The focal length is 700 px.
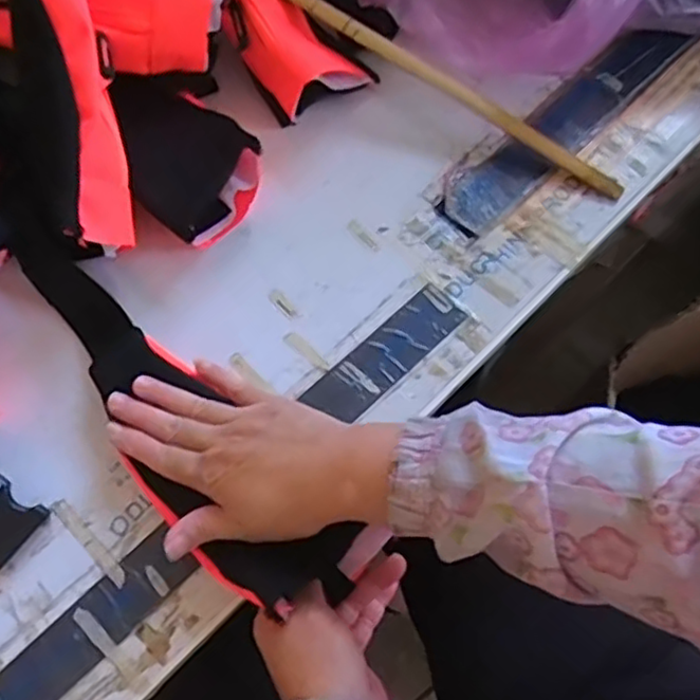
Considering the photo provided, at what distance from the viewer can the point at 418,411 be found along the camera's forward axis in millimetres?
487

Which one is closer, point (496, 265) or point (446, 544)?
point (446, 544)

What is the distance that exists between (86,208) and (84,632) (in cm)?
27.2

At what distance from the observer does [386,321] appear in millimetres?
512

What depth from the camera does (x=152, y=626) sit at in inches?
17.06

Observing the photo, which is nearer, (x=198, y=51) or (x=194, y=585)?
(x=194, y=585)

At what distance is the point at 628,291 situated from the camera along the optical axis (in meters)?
1.220

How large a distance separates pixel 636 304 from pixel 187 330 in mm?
955

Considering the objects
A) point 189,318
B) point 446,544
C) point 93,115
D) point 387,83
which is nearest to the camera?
point 446,544

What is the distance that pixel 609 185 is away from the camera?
550 mm

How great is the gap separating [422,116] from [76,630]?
1.482 feet

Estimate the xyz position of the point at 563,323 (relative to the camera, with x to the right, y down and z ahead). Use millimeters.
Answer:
(380, -48, 1273)

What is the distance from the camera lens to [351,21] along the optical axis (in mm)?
548

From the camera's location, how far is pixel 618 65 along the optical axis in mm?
593

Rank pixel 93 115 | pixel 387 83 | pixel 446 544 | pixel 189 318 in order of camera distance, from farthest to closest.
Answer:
pixel 387 83, pixel 189 318, pixel 93 115, pixel 446 544

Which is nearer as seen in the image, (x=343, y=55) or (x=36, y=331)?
(x=36, y=331)

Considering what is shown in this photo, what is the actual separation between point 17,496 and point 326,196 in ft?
1.030

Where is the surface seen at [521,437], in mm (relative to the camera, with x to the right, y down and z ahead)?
(88, 45, 363)

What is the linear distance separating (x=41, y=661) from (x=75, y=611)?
0.034 m

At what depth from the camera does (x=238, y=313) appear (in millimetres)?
520

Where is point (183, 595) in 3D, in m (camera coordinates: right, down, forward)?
(-0.106, 0.156, 0.441)

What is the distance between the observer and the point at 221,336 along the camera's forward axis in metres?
0.515

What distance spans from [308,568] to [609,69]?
466 millimetres
